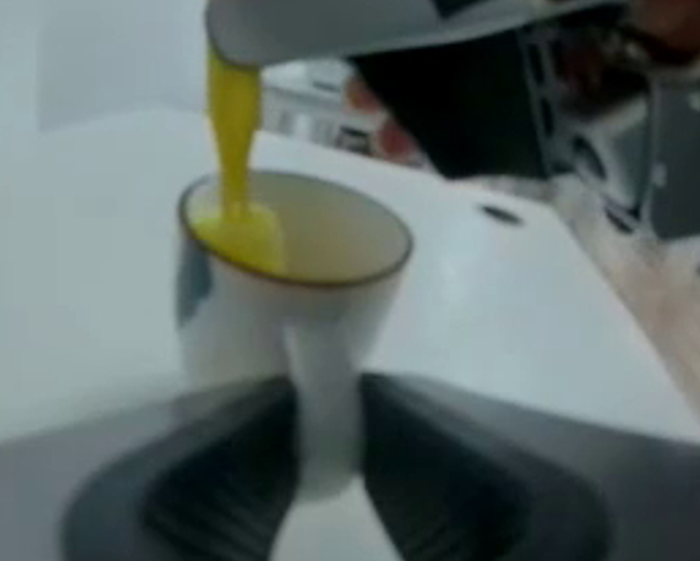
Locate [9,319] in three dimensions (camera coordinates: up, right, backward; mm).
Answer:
(-27, -160, -165)

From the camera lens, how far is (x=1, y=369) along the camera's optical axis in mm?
144

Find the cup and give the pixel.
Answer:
(292, 251)

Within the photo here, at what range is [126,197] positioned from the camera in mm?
285

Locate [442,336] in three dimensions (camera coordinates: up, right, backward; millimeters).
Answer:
(-32, 52, -237)

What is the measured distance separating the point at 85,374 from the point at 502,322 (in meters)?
0.228

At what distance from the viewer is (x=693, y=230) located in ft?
0.336

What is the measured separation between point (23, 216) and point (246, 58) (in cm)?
23.9

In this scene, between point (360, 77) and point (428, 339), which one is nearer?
point (360, 77)

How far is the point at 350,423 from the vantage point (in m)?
0.110

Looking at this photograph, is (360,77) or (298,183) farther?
(298,183)

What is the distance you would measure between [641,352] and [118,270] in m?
0.332

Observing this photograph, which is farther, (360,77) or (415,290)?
(415,290)

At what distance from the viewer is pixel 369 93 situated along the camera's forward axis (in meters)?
0.120

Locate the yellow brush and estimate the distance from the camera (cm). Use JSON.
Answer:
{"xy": [235, 91], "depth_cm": 10.1}

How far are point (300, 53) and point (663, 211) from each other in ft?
0.350

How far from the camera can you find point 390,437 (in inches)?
4.00

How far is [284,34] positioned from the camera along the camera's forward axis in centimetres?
8.3

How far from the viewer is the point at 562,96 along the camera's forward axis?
121 millimetres
